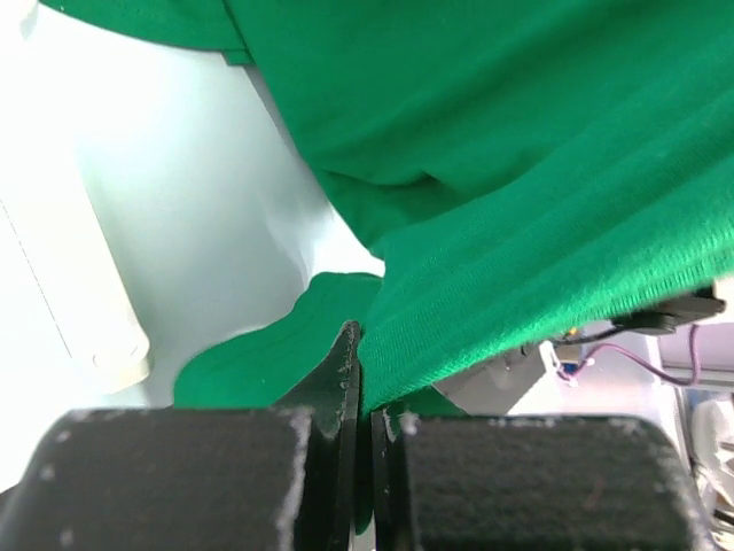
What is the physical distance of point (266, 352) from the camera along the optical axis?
237mm

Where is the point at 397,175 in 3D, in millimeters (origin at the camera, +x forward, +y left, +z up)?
(241, -14, 56)

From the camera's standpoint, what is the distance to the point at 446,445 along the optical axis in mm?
33

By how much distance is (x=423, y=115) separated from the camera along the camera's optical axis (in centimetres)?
21.8

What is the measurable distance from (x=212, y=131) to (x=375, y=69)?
10.5cm

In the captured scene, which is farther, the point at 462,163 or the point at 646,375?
the point at 646,375

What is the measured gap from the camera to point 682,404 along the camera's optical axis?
2.625ft

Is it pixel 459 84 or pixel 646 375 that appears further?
pixel 646 375

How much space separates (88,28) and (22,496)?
26.8cm

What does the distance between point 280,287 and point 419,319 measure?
195 millimetres

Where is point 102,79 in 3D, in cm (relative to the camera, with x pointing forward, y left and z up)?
(22.7, 13.7, 10.2)

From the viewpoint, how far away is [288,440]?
0.034 metres

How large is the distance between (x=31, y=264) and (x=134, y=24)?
137mm

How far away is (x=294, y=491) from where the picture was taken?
33 millimetres

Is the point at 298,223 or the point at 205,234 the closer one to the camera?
the point at 205,234

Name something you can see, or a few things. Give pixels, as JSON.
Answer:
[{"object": "cloth", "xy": [516, 218]}]

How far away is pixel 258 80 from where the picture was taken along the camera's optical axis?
28.6 centimetres

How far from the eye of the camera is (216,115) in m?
0.266
